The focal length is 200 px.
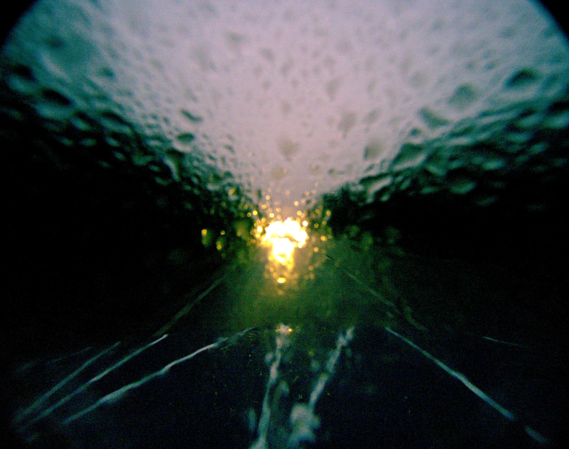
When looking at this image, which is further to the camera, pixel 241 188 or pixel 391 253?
pixel 241 188

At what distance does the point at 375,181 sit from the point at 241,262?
25931 millimetres

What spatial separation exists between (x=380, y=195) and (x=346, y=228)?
8.46 meters

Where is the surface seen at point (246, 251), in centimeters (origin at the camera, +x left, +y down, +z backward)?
(257, 161, -1315)

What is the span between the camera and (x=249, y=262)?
353 inches

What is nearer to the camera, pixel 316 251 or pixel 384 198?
pixel 316 251

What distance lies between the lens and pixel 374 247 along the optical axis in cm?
1301

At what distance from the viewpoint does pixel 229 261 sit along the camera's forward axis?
9.57 meters

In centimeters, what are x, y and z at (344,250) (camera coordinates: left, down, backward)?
(-356, 144, -1204)

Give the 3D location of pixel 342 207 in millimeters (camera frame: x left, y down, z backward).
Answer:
(-10416, -3610, -36898)

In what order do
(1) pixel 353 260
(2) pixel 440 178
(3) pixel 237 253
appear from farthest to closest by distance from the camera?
(2) pixel 440 178 > (3) pixel 237 253 > (1) pixel 353 260

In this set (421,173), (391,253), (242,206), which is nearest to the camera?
(391,253)

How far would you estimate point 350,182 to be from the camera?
36.5 m

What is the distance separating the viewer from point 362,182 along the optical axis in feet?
121

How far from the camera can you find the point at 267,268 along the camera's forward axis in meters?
7.85

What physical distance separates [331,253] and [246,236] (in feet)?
79.8

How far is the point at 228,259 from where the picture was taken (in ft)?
32.6

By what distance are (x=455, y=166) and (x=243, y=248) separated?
15.2 meters

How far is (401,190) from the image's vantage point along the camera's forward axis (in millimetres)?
21308

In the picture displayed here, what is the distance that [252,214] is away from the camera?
51406 mm

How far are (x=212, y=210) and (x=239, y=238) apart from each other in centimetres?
1238

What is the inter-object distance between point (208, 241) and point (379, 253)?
49.3 ft

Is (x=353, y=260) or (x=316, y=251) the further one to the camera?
(x=316, y=251)
